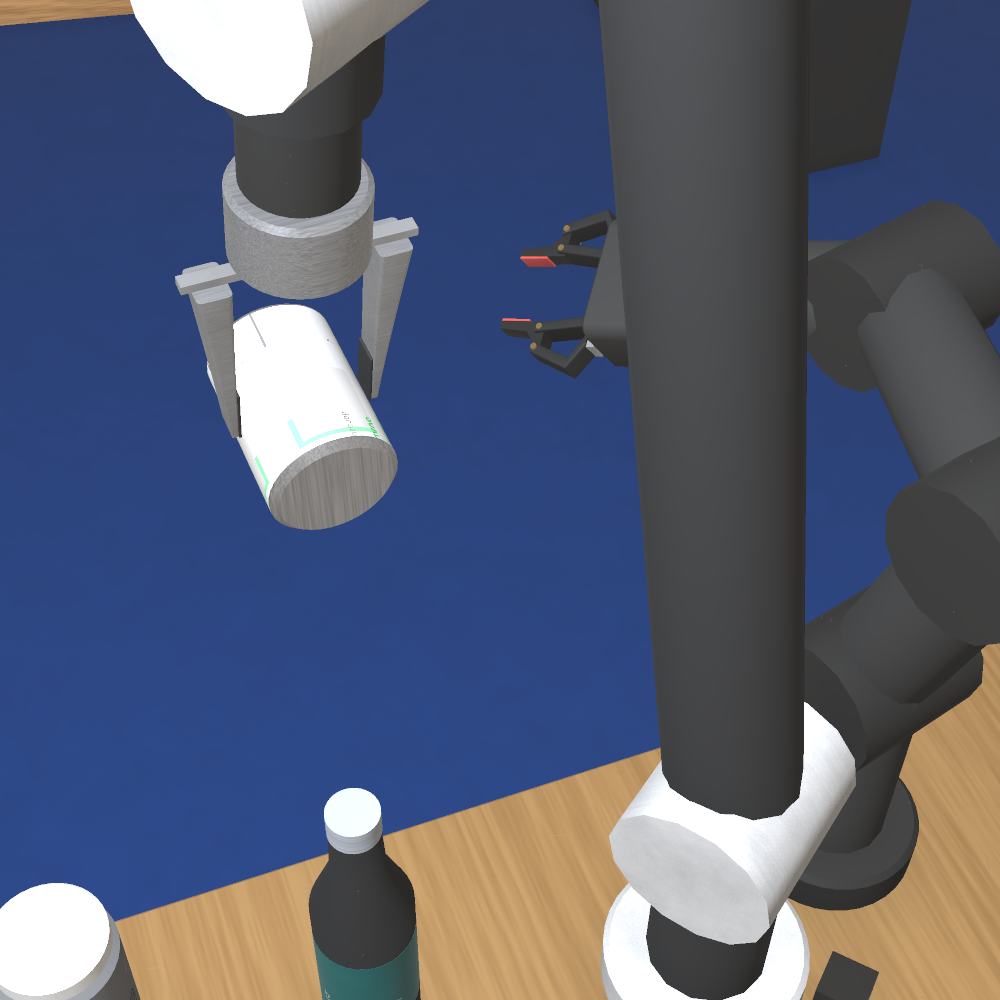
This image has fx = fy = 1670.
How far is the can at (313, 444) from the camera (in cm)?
92.2
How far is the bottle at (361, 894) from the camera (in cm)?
93.1
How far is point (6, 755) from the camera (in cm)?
204.4
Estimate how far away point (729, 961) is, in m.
0.98
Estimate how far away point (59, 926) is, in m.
0.92
